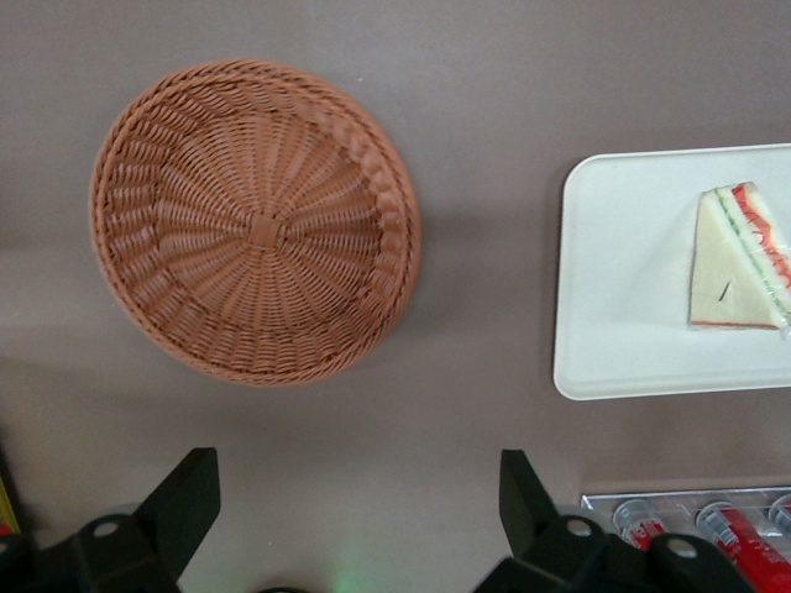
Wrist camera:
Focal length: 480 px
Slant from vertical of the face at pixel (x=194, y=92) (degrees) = 29
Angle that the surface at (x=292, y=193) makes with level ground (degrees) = 3
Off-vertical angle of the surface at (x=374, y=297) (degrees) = 33
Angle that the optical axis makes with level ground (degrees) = 71
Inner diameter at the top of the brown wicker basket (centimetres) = 27.4
